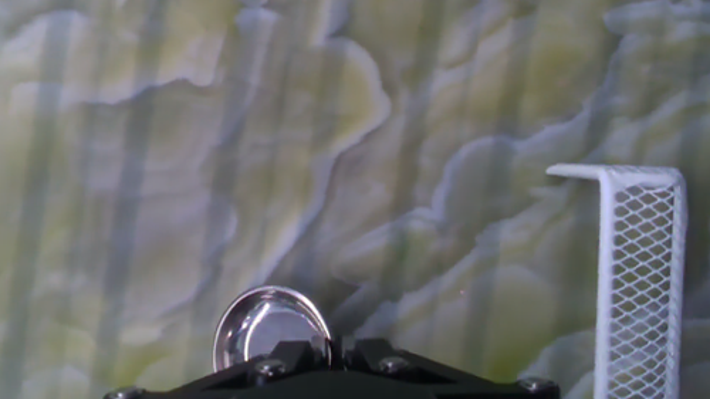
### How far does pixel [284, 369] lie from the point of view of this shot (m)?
0.129 metres

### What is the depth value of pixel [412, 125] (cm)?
28.2 centimetres

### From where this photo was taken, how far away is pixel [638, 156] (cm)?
28.6 centimetres

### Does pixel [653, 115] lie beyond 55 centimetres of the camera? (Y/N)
N

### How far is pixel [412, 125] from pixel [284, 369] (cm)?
17.1 centimetres

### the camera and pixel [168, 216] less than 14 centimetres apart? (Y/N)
N

